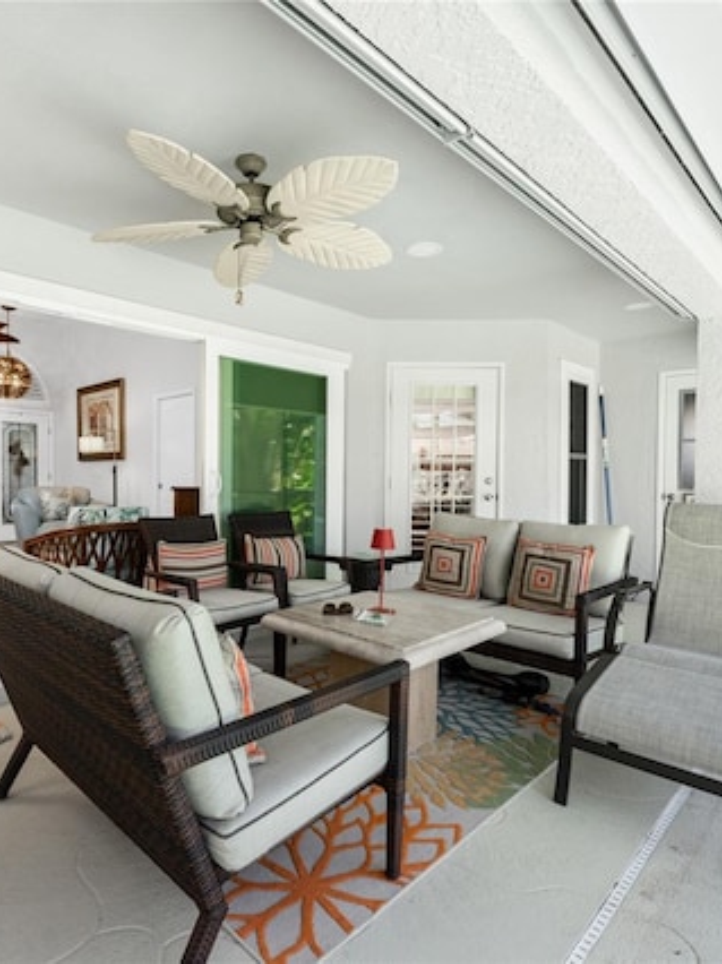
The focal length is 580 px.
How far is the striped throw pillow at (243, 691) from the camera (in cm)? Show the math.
Edge pixels: (229, 634), (257, 765)
Actual span ~ 36.8 cm
Span in the image = sqrt((257 - 229)**2 + (765 - 634)**2) = 134 px
Depth = focal length * actual span / span in the image = 580 * 36.8 / 134 = 159.3 cm
